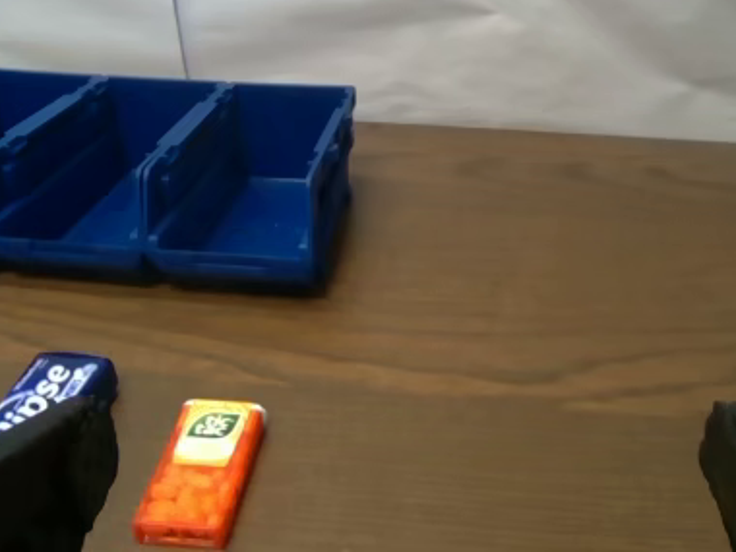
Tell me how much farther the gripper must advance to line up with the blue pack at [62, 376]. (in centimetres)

14.8

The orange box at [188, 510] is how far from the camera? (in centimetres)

25.1

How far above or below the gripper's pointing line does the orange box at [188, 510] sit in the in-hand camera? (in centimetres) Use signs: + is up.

-15.1

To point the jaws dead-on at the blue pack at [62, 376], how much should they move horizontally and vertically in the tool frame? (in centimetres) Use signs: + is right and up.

(-16.9, -13.6)

